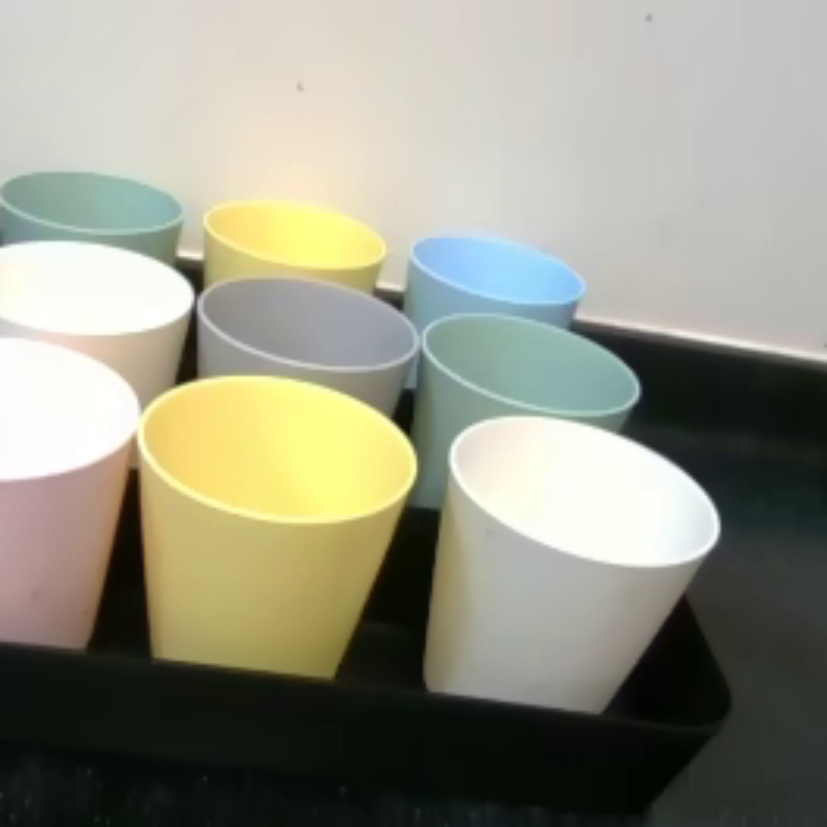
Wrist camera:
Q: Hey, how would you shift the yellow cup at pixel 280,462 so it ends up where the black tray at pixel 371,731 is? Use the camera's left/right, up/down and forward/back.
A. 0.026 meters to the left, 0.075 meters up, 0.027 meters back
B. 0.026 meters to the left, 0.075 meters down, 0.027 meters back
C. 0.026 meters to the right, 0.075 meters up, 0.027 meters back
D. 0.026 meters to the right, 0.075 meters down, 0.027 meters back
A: D
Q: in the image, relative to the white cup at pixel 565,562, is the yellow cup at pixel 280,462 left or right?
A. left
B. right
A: A
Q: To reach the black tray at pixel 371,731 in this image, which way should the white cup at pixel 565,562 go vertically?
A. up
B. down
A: B
